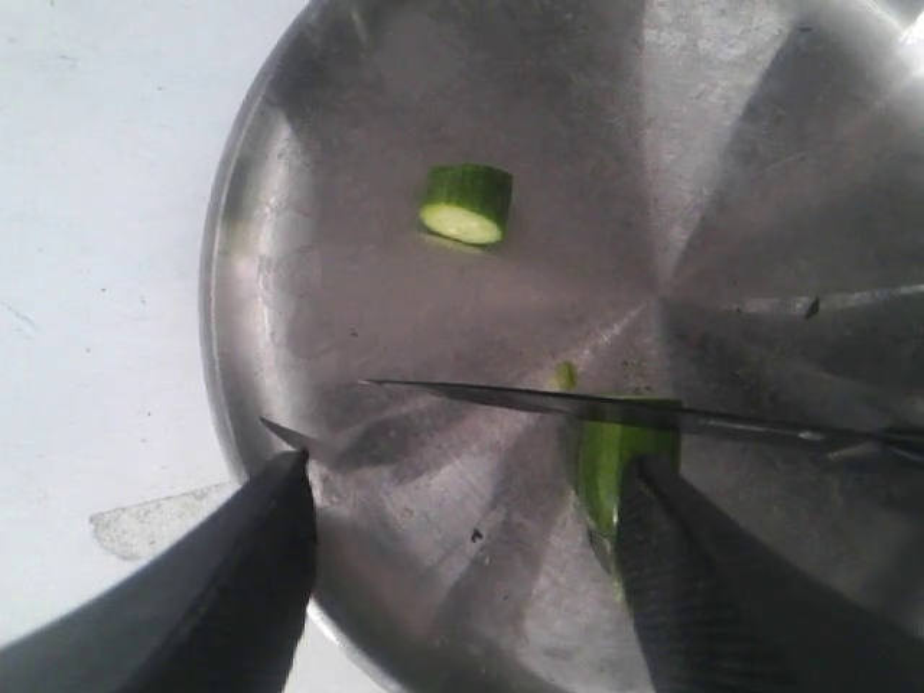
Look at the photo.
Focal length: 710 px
the cut slice breadth = 2.1 centimetres.
